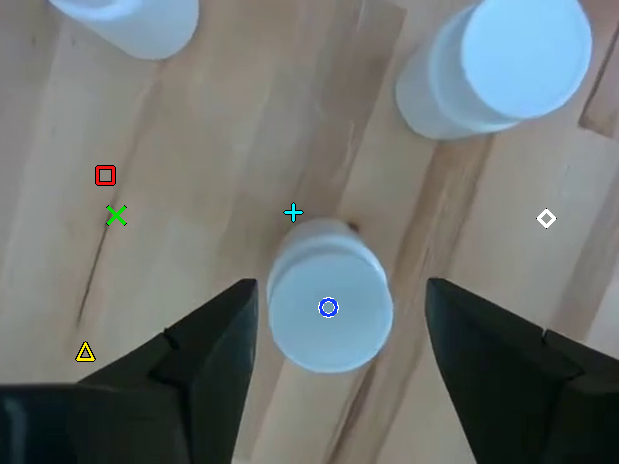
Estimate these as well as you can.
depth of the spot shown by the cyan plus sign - 0.183 m
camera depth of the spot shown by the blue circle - 0.117 m
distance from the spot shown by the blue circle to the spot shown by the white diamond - 0.124 m
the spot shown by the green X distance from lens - 0.182 m
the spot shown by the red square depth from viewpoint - 0.180 m
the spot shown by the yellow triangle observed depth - 0.190 m
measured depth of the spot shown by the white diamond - 0.185 m
